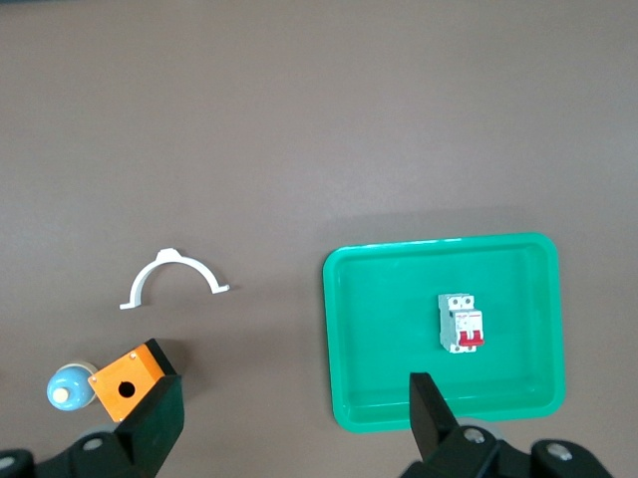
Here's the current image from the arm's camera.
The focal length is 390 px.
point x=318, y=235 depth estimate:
55.6 cm
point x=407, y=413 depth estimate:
54.9 cm
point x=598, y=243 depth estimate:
56.8 cm
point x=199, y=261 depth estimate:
55.2 cm
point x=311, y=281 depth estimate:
55.8 cm
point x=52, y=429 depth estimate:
55.1 cm
